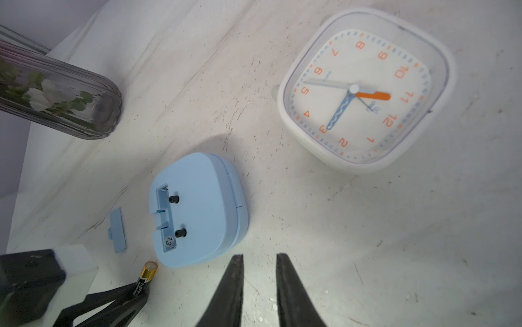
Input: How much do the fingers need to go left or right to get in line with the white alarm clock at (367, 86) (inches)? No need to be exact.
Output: That's 3 inches to the right.
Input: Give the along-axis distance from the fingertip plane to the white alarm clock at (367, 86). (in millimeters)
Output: 69 millimeters forward.
